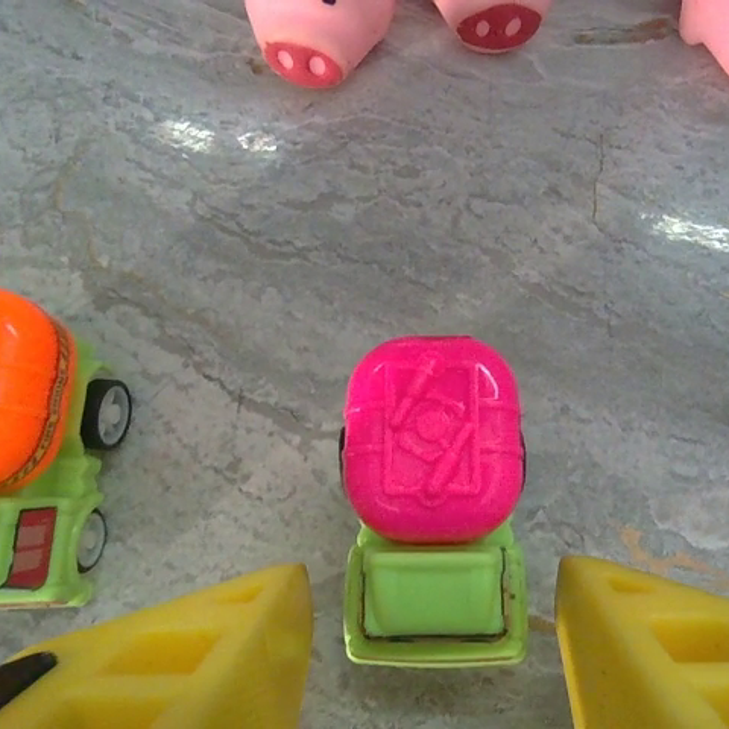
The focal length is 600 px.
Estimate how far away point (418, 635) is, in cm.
8.1
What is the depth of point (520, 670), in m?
0.105
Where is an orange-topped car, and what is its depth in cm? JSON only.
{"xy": [29, 403], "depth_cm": 8.3}
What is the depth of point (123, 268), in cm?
12.0
